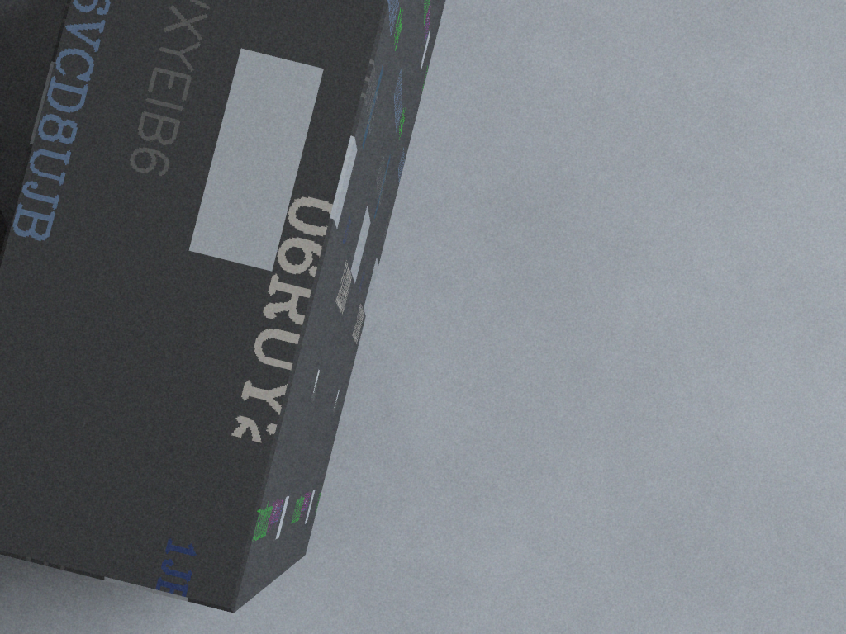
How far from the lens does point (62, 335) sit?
448 millimetres

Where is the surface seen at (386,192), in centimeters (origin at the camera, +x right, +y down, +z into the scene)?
(-1.1, -3.6, 66.2)

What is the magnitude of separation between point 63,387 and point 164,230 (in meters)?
0.036

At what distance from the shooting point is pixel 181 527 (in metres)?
0.446

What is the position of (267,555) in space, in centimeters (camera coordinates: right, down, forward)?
(-3.5, 5.3, 51.3)

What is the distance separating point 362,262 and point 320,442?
5.5 centimetres

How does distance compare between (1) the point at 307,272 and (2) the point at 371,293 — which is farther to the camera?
(2) the point at 371,293

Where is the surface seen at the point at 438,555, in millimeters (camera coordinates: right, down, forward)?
(5, 76, 738)

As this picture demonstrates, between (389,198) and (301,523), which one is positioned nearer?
(301,523)

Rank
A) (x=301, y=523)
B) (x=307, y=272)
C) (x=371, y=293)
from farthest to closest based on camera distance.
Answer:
(x=371, y=293), (x=301, y=523), (x=307, y=272)

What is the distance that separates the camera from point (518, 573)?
738mm

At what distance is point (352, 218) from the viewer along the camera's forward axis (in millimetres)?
516

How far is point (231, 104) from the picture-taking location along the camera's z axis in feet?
1.480

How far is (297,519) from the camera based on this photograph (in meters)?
0.615

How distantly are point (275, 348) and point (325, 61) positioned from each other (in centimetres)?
5.7

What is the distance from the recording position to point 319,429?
0.614 metres

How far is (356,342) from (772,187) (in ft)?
0.477

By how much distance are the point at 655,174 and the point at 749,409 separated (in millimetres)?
82

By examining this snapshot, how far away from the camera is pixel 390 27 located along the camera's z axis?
1.572 feet

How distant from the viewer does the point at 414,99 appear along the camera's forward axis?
2.283ft

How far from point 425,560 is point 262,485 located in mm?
297

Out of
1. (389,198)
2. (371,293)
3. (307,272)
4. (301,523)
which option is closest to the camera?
(307,272)
